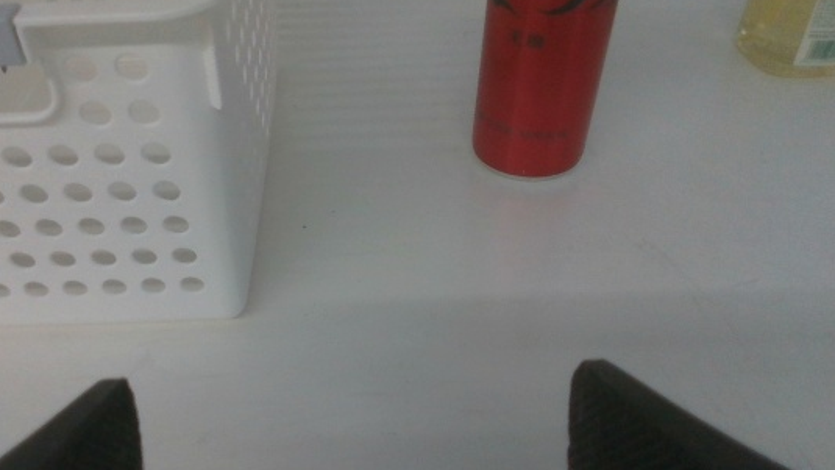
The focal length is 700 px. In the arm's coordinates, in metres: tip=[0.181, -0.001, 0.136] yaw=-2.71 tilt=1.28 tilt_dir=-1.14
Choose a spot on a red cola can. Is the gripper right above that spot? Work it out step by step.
Red cola can: pixel (542, 67)
Spot straight below the gripper: below the picture
Error right in the picture ≈ 0.085 m
Error up in the picture ≈ 0.206 m
Picture right, in the arm's axes = (cos(yaw), sin(yaw)) = (cos(-2.71), sin(-2.71)) = (-0.908, -0.418)
Picture up, in the arm's axes = (-sin(yaw), cos(yaw)) = (0.418, -0.908)
Move = error right × picture right + error up × picture up = 0.085 × (-0.908, -0.418) + 0.206 × (0.418, -0.908) = (0.009, -0.223) m
New position = tip + move = (0.181, -0.001) + (0.009, -0.223) = (0.190, -0.224) m
Length of the move = √(0.009² + (-0.223)²) = 0.223 m
Lined up (within 0.02 m)? 0.223 ≥ 0.02, so no
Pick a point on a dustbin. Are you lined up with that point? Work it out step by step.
Dustbin: pixel (106, 224)
Spot straight below the gripper: below the picture
Error right in the picture ≈ -0.089 m
Error up in the picture ≈ 0.132 m
Picture right, in the arm's axes = (cos(yaw), sin(yaw)) = (cos(-2.71), sin(-2.71)) = (-0.908, -0.418)
Picture up, in the arm's axes = (-sin(yaw), cos(yaw)) = (0.418, -0.908)
Move = error right × picture right + error up × picture up = -0.089 × (-0.908, -0.418) + 0.132 × (0.418, -0.908) = (0.136, -0.083) m
New position = tip + move = (0.181, -0.001) + (0.136, -0.083) = (0.317, -0.084) m
Length of the move = √(0.136² + (-0.083)²) = 0.159 m
Lined up (within 0.02 m)? 0.159 ≥ 0.02, so no
